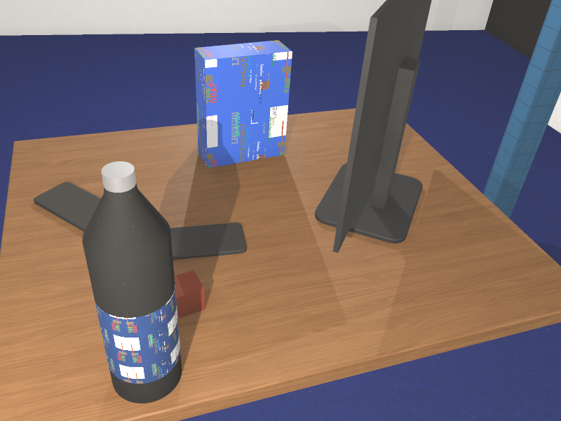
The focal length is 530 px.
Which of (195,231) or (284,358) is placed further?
(195,231)

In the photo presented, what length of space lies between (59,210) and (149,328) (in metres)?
0.45

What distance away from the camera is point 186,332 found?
74.0 cm

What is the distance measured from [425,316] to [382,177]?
0.27 meters

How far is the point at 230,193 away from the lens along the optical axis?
1016 millimetres

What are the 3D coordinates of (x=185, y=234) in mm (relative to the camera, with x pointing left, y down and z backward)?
(162, 40, -898)

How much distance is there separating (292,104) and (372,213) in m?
1.91

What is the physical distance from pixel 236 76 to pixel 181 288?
43.7cm

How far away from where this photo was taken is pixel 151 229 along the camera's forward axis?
0.52 metres

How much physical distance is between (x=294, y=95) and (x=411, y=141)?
1739mm

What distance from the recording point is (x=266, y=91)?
103.3cm

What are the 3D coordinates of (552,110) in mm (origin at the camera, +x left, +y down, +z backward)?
(-858, -315, -1666)

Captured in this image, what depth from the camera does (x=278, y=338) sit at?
0.74 m

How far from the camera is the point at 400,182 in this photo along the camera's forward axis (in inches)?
41.91

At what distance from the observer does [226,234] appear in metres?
0.90

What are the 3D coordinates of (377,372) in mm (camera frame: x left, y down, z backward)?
(-269, 448, -1464)

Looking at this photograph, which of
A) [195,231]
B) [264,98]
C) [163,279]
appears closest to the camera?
[163,279]

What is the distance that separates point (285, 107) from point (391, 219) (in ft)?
1.04

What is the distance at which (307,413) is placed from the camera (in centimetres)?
134.9

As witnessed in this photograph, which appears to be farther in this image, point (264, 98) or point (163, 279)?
point (264, 98)

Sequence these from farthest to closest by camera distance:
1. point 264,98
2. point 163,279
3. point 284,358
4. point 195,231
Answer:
1. point 264,98
2. point 195,231
3. point 284,358
4. point 163,279

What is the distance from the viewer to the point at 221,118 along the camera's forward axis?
102.7 cm

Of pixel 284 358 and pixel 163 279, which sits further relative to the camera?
pixel 284 358
